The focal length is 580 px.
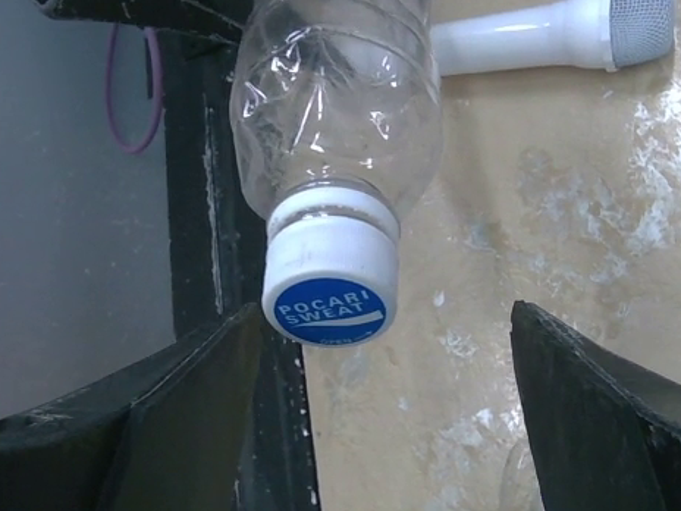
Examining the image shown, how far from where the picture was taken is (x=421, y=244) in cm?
37.8

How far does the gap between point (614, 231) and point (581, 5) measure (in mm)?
127

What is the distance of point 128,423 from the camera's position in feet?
0.261

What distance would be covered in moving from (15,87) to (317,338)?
0.650 metres

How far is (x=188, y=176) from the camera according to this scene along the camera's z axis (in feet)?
1.602

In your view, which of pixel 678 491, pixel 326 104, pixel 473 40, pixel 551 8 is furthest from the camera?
pixel 473 40

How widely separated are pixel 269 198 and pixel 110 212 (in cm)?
42.7

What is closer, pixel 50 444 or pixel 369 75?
pixel 50 444

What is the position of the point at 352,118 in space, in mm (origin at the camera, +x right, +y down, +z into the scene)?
(3, -33, 138)

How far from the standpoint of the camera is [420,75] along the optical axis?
6.03 inches

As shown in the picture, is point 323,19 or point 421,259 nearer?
point 323,19

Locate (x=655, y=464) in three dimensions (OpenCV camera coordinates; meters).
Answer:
(0.038, 0.025, 0.066)

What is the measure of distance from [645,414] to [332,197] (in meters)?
0.077

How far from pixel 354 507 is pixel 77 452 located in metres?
0.339

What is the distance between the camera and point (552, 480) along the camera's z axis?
4.31 inches

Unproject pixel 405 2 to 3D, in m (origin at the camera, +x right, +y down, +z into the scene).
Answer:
(0.022, -0.084, 0.188)

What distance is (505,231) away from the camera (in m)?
0.350

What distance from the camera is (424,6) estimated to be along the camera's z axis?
20.6cm

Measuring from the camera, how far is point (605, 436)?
0.082 m

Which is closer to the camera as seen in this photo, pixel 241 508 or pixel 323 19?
pixel 323 19

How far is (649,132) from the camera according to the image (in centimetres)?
31.6

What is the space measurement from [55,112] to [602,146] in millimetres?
523

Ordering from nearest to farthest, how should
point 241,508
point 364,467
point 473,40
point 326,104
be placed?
1. point 326,104
2. point 473,40
3. point 364,467
4. point 241,508
